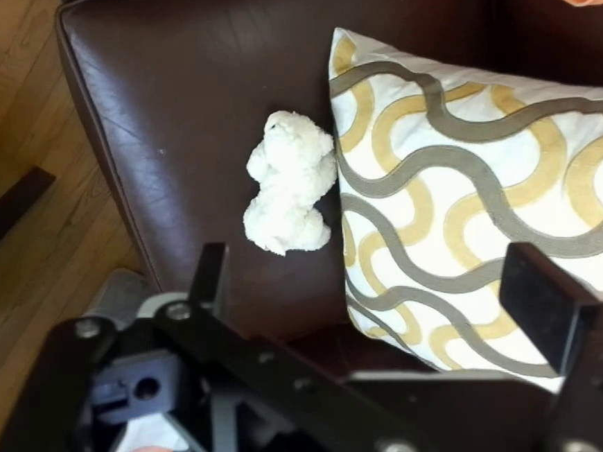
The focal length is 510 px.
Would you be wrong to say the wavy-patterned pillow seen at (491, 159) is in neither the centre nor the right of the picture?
yes

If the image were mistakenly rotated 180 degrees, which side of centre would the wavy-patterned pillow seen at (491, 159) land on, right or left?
left

